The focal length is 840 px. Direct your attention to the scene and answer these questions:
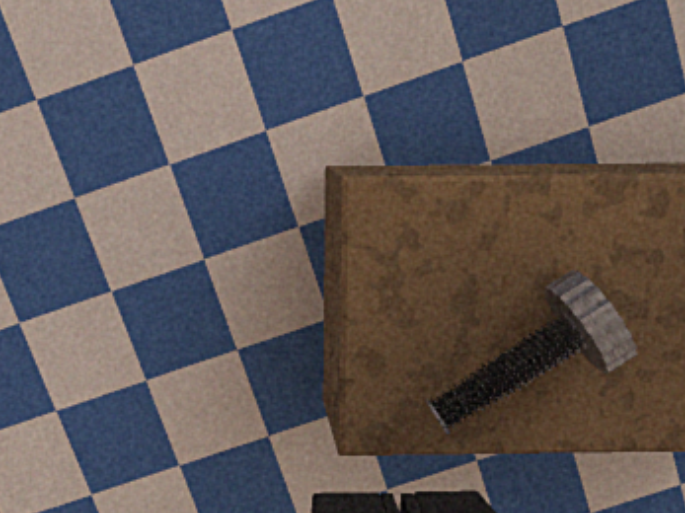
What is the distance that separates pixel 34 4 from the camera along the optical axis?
0.136m

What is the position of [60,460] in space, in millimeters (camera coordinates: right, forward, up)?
(-52, 149, -38)

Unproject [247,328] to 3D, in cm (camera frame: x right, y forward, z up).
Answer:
(-1.7, 14.9, -1.3)

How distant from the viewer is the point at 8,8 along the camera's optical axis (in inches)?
5.33

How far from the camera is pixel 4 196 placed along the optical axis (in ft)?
0.460

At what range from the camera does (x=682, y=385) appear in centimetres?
13.1

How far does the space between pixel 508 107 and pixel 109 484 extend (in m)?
0.099

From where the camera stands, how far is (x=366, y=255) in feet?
0.400

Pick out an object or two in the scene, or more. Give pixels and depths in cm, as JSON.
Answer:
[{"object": "box", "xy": [488, 273], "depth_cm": 12.4}, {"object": "bolt", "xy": [547, 348], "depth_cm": 11.8}]

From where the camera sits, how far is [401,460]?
0.157 meters

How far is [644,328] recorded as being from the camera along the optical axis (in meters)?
0.129

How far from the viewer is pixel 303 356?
15.1 cm
